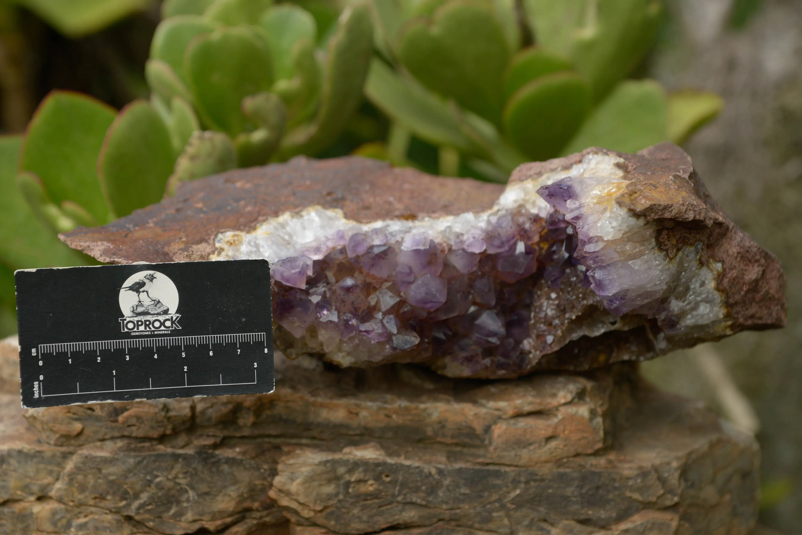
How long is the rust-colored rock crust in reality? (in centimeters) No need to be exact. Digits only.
26
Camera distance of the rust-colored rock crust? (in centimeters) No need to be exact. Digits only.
41
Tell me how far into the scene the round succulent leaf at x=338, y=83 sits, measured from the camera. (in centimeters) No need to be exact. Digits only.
54
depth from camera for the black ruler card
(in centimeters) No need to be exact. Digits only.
39
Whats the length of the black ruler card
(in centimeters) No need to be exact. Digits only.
9
